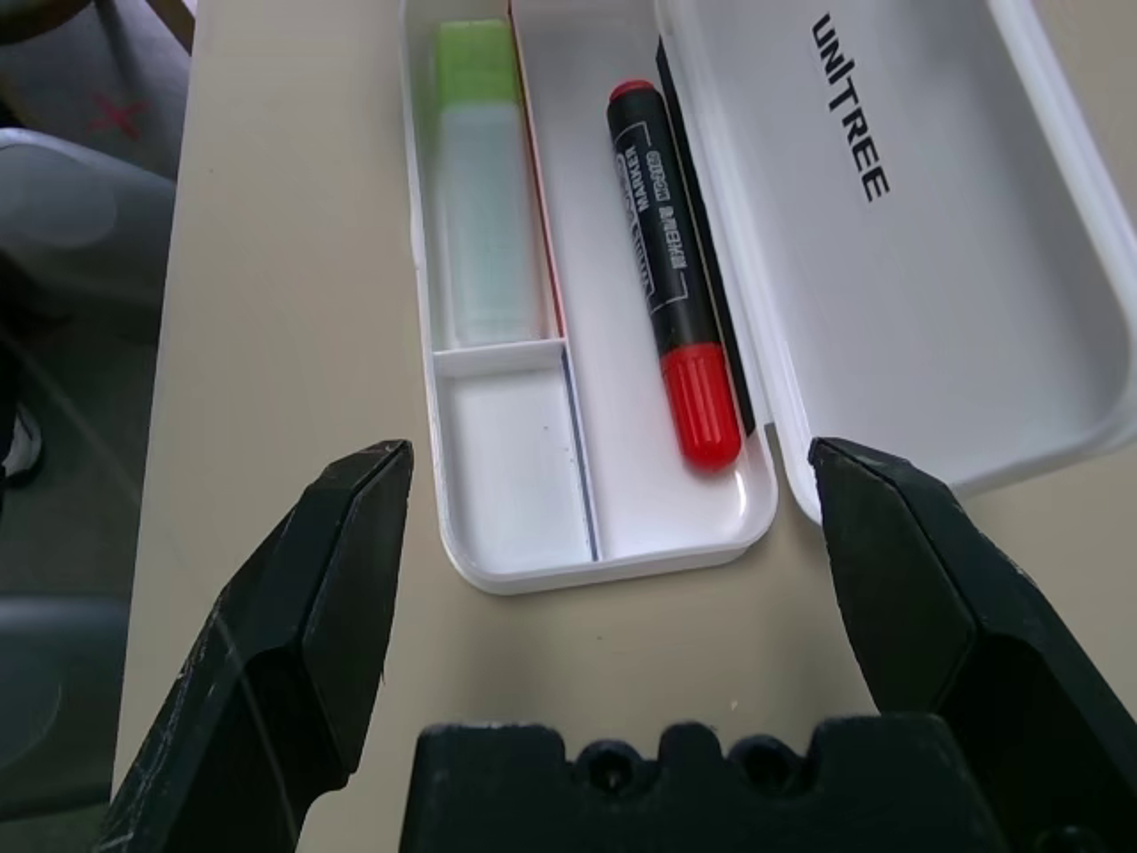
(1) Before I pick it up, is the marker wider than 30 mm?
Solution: nope
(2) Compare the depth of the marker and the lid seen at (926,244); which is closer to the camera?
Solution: lid
